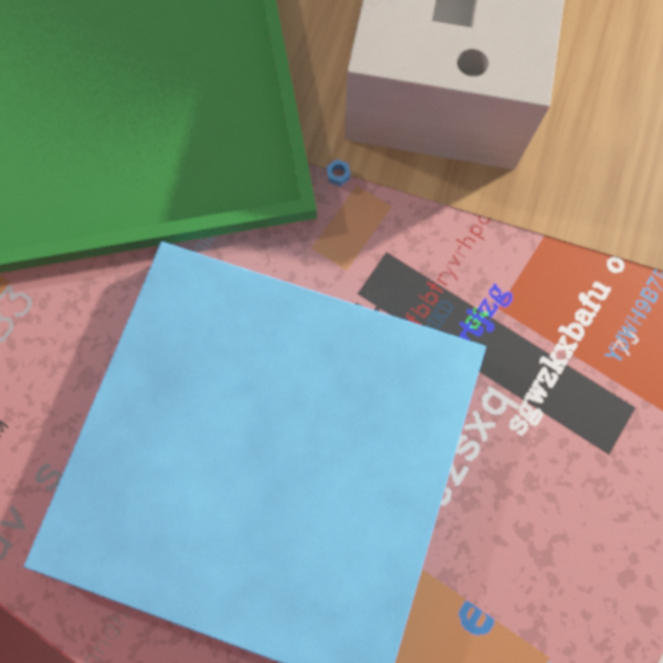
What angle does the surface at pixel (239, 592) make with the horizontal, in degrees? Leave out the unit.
0
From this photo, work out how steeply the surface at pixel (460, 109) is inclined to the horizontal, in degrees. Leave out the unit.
90
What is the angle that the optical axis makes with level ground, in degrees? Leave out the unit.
76
